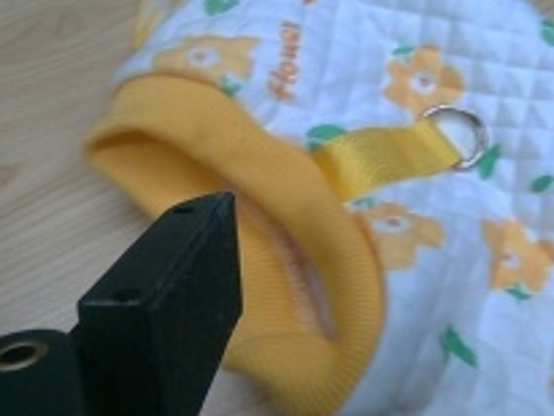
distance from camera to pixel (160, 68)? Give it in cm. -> 18.4 centimeters from the camera.
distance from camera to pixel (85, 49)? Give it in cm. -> 24.1 centimeters from the camera.
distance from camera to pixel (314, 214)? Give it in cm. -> 16.1 centimeters from the camera.
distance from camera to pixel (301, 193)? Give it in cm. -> 16.5 centimeters from the camera.
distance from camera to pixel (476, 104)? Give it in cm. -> 19.7 centimeters from the camera.
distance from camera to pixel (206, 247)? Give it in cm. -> 8.9 centimeters from the camera.
